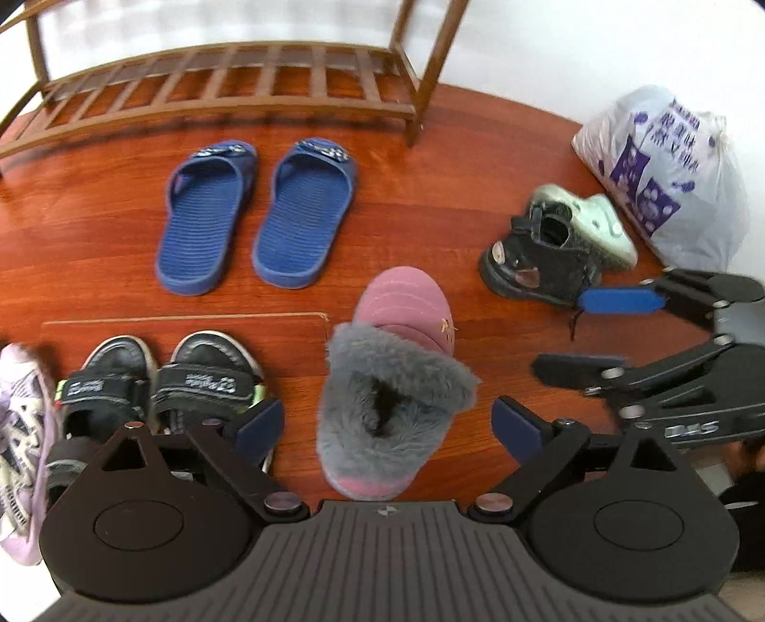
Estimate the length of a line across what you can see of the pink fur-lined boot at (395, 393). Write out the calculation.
True span ≈ 8.5 cm
Endpoints: (328, 340), (446, 434)
Span in pixels = √((446 − 328)² + (434 − 340)²) = 151 px
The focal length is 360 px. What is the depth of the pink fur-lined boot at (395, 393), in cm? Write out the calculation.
Distance = focal length × true span ÷ span in pixels = 360 × 8.5 ÷ 151 = 20.3 cm
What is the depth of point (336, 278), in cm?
32.5
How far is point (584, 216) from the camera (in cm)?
35.4
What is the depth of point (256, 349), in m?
0.28
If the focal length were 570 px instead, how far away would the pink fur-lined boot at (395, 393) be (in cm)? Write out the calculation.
Distance = focal length × true span ÷ span in pixels = 570 × 8.5 ÷ 151 = 32.1 cm
